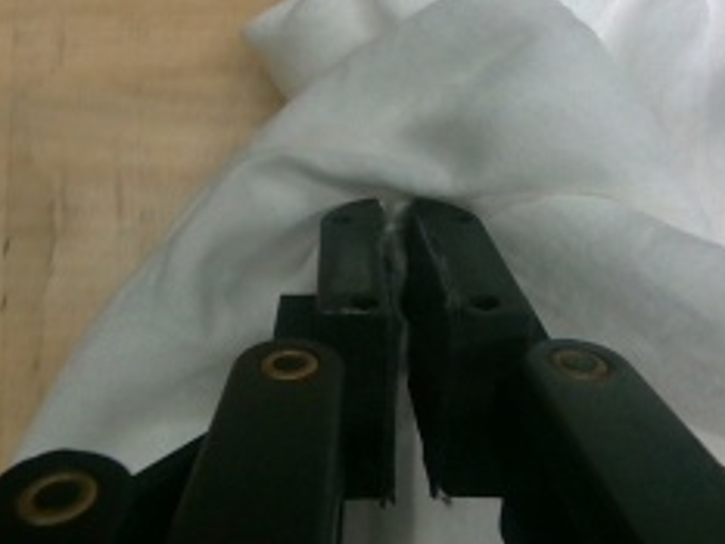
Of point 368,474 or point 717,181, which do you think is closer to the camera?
point 368,474

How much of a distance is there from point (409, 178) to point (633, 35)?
5.6 cm

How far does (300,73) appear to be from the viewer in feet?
0.369

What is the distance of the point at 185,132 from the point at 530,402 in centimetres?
8.3

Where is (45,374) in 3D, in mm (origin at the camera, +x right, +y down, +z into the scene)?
(-50, 16, 106)

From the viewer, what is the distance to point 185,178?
0.118 m

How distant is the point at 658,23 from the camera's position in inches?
5.01

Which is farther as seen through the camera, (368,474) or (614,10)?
(614,10)

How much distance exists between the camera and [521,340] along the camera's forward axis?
0.077 meters

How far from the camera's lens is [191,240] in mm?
100

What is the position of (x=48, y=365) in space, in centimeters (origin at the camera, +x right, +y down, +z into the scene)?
(-5.1, 1.5, 10.8)

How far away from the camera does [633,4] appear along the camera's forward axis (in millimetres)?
129

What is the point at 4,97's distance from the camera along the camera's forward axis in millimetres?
124

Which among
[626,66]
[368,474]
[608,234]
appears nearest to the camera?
[368,474]

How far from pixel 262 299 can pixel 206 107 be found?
4.4 centimetres

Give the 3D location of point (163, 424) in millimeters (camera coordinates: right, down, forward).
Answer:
(-28, 21, 93)

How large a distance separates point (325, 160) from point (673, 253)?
0.176 feet

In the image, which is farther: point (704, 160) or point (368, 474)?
point (704, 160)

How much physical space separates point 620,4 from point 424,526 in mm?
103

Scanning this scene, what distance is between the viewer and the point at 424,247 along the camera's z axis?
92mm

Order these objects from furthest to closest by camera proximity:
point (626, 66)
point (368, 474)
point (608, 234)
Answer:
point (626, 66), point (608, 234), point (368, 474)

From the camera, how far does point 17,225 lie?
11.7 centimetres

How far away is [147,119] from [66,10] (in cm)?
3.1
